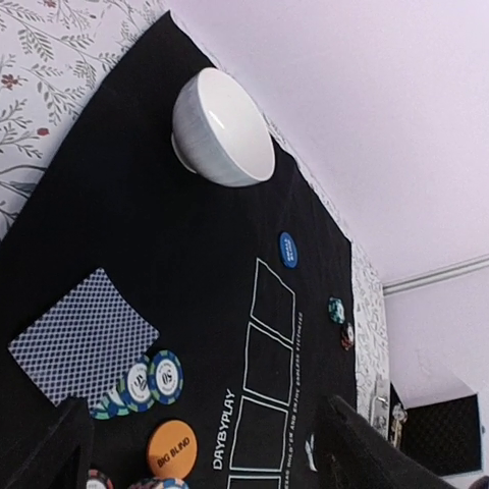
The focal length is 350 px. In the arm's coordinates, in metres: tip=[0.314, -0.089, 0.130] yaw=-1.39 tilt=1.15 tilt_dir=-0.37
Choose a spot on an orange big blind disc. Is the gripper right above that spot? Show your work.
Orange big blind disc: at (171, 452)
Spot straight below the gripper: (36, 395)
Offset right in the image ≈ 0.104 m
Offset up in the image ≈ -0.037 m
Image right, in the arm's axes = (cos(yaw), sin(yaw)) = (cos(-1.39), sin(-1.39)) = (0.180, -0.984)
Image up, in the arm's axes = (-sin(yaw), cos(yaw)) = (0.984, 0.180)
Move = offset right × image right + offset up × image up = 0.104 × (0.180, -0.984) + (-0.037) × (0.984, 0.180) = (-0.018, -0.109) m
Target = tip + move = (0.314, -0.089) + (-0.018, -0.109) = (0.296, -0.198) m
Distance to move = √((-0.018)² + (-0.109)²) = 0.110 m
Lined up (within 0.02 m)? 0.110 ≥ 0.02, so no
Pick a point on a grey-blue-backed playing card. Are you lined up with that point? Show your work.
Grey-blue-backed playing card: at (78, 348)
Spot straight below the gripper: (36, 395)
Offset right in the image ≈ 0.022 m
Offset up in the image ≈ 0.031 m
Image right, in the arm's axes = (cos(yaw), sin(yaw)) = (cos(-1.39), sin(-1.39)) = (0.180, -0.984)
Image up, in the arm's axes = (-sin(yaw), cos(yaw)) = (0.984, 0.180)
Move = offset right × image right + offset up × image up = 0.022 × (0.180, -0.984) + 0.031 × (0.984, 0.180) = (0.034, -0.016) m
Target = tip + move = (0.314, -0.089) + (0.034, -0.016) = (0.348, -0.105) m
Distance to move = √(0.034² + (-0.016)²) = 0.038 m
Lined up (within 0.02 m)? 0.038 ≥ 0.02, so no
